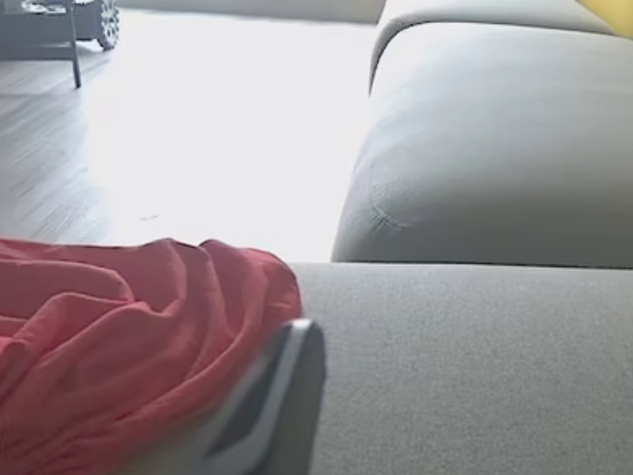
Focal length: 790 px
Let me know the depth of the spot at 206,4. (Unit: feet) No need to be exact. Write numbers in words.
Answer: thirteen feet
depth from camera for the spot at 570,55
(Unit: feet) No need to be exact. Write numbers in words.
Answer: four feet
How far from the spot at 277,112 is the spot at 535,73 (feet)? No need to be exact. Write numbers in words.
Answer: four feet
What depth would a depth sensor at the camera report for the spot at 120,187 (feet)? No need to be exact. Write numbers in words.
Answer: six feet
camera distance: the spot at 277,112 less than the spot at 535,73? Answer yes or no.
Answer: no
